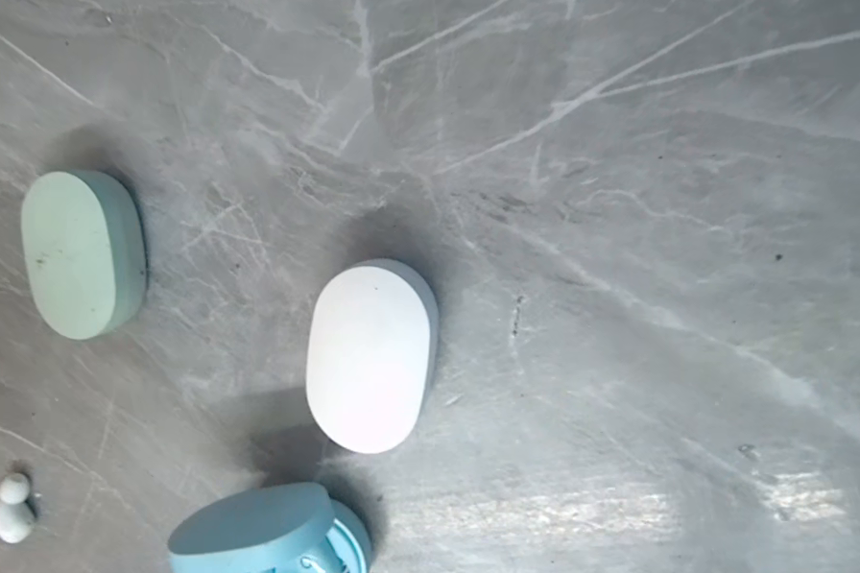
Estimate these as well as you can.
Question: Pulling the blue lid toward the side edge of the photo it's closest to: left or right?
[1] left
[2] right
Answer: [1]

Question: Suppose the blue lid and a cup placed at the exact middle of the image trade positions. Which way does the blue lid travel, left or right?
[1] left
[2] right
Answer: [2]

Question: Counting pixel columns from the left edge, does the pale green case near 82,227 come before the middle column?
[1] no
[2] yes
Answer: [2]

